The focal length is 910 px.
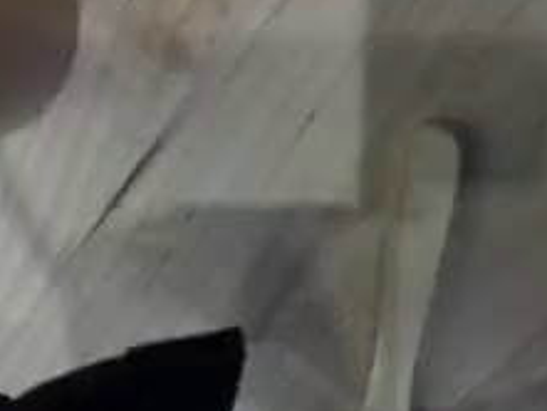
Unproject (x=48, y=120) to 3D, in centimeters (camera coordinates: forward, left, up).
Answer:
(20.8, 4.7, 1.8)

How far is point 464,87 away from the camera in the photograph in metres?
0.18

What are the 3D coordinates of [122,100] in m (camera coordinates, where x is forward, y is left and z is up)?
(0.203, 0.031, 0.022)

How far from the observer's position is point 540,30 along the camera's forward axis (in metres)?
0.18

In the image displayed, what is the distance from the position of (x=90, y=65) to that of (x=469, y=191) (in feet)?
0.28

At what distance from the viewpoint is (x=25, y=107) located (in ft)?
0.64

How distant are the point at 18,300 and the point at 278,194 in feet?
0.23

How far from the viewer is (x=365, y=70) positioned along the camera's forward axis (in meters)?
0.19

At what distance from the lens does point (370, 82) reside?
189 millimetres

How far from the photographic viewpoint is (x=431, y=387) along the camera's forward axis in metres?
0.21

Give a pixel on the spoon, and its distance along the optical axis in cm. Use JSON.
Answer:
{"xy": [394, 347], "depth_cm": 20.1}

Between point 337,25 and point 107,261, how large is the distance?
0.08 metres

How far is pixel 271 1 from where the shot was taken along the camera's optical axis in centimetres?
19.0

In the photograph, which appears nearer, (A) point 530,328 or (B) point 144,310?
(A) point 530,328

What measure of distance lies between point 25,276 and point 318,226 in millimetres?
70

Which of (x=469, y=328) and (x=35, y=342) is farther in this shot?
(x=35, y=342)

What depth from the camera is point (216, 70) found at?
0.20 meters
